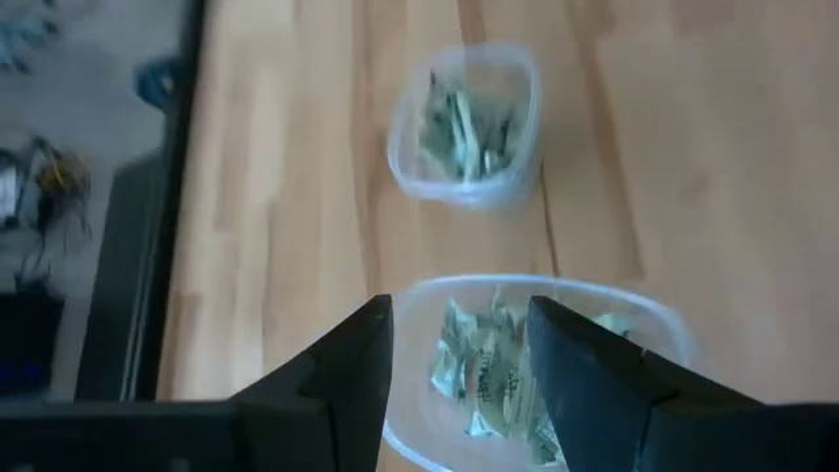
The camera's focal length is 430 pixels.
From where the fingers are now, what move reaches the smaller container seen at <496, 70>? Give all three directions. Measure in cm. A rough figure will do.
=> Right 4 cm / up 7 cm / forward 22 cm
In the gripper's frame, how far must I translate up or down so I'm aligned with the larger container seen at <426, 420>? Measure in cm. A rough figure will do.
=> Down 13 cm
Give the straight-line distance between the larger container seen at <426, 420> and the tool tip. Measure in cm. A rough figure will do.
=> 16 cm
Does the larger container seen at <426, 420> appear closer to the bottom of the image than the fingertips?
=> Yes
